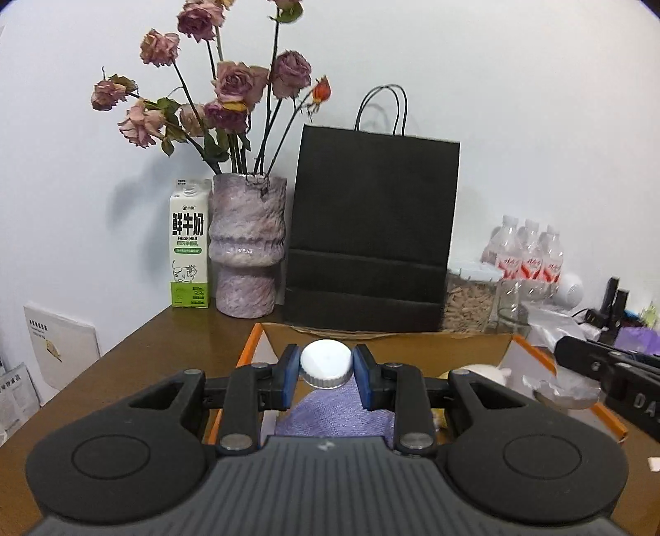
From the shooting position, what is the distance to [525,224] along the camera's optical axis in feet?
1.827

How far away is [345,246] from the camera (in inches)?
18.98

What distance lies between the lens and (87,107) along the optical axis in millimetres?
534

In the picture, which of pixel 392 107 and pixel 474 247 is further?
pixel 474 247

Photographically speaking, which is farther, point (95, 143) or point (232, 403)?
point (95, 143)

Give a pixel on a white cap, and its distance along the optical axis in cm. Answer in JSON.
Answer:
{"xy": [326, 365], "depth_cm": 14.2}

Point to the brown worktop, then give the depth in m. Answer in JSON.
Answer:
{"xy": [165, 346], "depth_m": 0.391}

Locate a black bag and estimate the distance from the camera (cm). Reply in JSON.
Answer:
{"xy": [371, 235], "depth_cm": 47.6}

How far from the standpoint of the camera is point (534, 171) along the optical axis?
529 millimetres

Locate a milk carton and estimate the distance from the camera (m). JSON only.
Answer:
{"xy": [190, 256], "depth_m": 0.513}

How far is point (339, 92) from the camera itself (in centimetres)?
51.9

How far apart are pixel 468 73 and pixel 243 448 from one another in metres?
0.700

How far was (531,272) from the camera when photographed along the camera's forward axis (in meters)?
0.531

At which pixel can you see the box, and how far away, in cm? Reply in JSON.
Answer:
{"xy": [248, 351], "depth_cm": 27.2}

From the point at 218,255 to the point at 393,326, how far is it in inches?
12.30

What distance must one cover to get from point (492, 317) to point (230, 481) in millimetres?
554

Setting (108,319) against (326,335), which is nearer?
(326,335)

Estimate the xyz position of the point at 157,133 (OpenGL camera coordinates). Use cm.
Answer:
(-25.1, 21.0, -37.0)

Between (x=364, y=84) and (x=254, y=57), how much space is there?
0.767 feet

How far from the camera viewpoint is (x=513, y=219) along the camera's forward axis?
0.521 metres

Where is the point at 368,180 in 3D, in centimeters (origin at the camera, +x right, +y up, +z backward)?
(6.4, 14.8, -46.0)

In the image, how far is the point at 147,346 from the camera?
0.382 m

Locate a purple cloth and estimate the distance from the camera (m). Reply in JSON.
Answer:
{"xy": [338, 417], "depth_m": 0.236}
